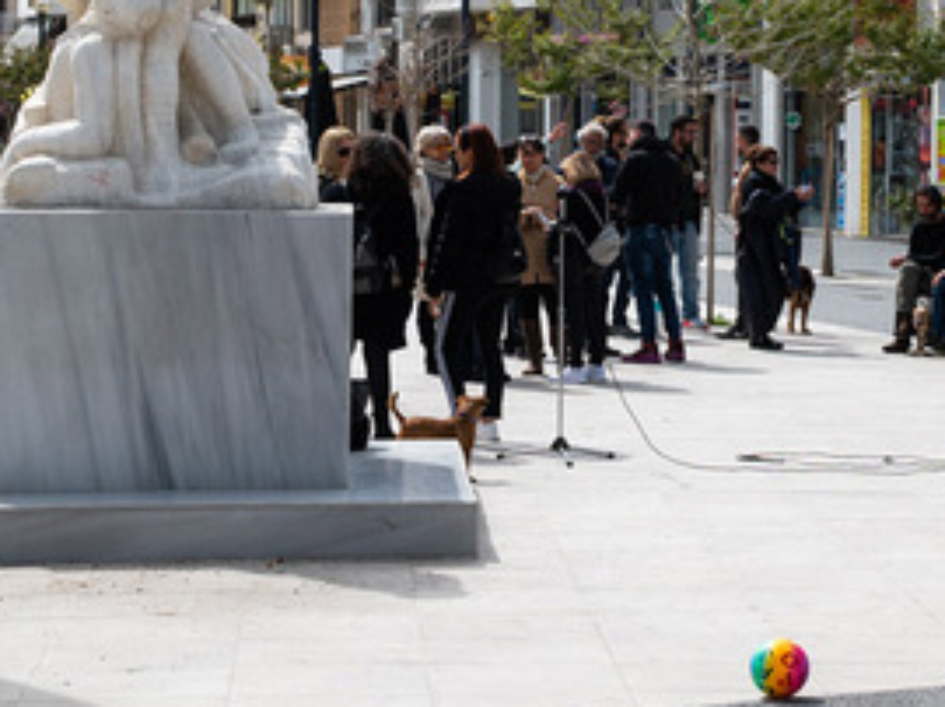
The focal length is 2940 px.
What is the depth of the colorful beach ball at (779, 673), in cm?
860.9
